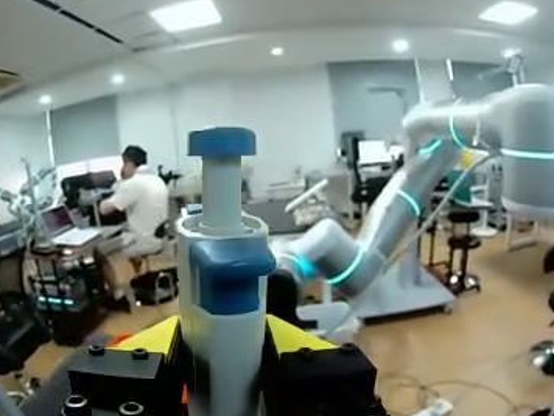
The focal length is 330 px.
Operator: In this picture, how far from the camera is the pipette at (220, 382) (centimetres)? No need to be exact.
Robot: 9
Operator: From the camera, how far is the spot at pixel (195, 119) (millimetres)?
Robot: 5207
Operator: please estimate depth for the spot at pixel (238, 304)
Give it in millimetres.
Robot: 87
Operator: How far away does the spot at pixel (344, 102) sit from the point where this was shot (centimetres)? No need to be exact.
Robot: 527
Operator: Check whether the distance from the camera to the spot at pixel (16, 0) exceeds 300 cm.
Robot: No
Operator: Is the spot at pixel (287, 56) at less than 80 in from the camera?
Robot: No
